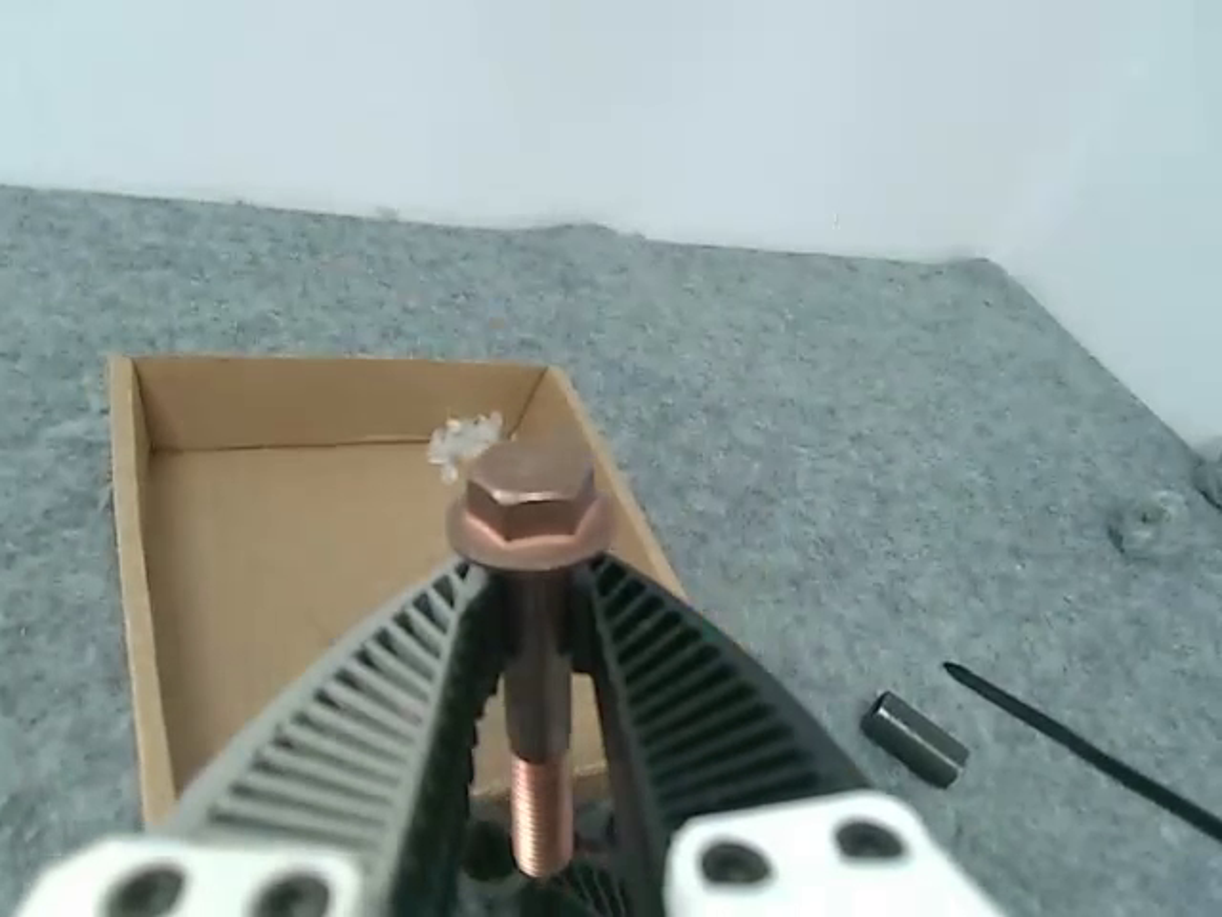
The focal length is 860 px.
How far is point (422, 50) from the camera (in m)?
0.396
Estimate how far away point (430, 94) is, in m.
0.413
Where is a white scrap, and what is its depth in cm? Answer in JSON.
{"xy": [461, 440], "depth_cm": 33.1}
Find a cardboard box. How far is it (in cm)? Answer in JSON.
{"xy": [281, 501], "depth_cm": 29.5}
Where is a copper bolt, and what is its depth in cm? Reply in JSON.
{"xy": [531, 516], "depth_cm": 10.5}
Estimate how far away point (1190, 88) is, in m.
0.563
